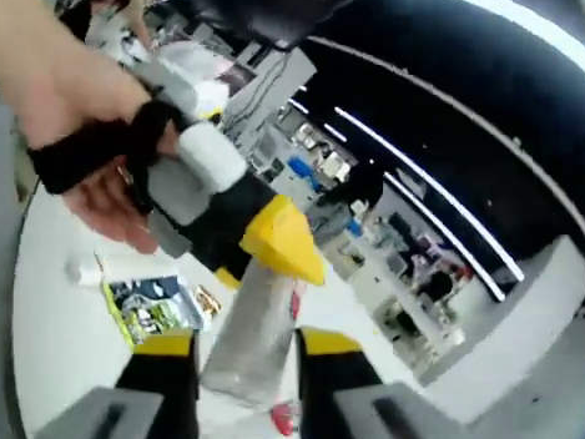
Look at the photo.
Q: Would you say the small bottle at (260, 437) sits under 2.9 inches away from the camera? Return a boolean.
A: false
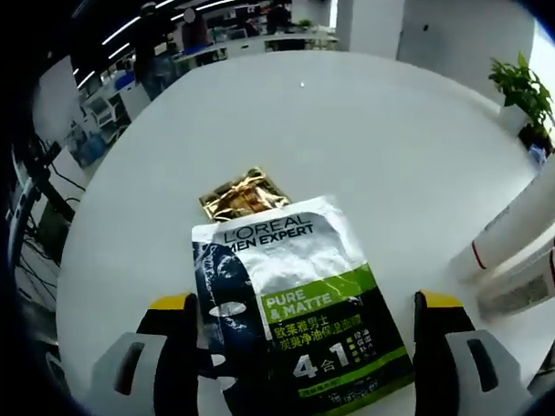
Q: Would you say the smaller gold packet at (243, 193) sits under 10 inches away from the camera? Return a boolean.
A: true
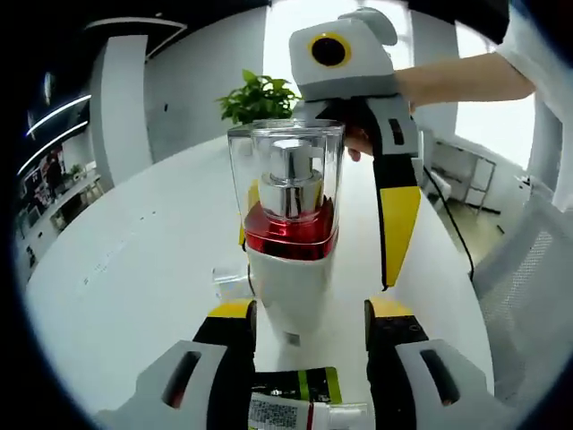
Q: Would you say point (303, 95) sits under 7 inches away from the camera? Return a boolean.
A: true
